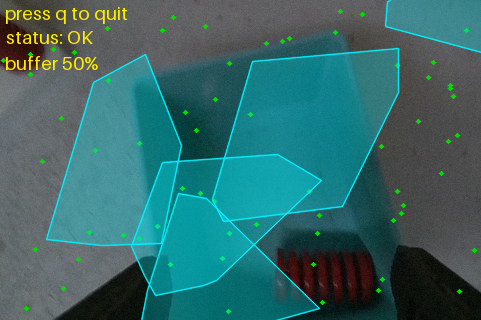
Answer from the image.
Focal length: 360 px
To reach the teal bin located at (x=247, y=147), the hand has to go left.
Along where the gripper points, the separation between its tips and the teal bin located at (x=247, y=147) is 14 centimetres.
